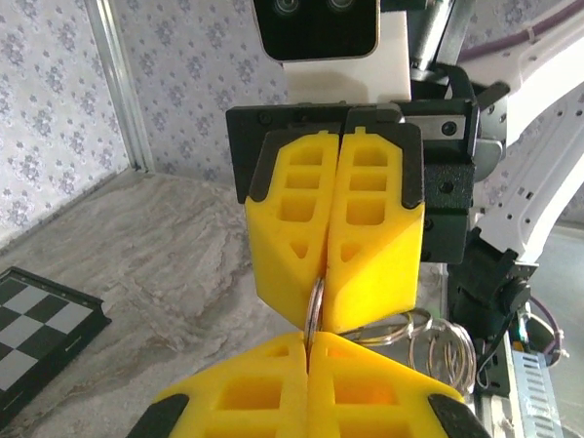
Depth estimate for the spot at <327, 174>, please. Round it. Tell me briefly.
The camera is 0.12 m from the spot at <327, 174>.
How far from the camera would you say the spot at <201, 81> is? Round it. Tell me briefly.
It's 0.81 m away.
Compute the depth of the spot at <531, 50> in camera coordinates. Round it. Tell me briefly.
Depth: 0.28 m.
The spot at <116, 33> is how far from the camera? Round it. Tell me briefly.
It's 0.80 m away.
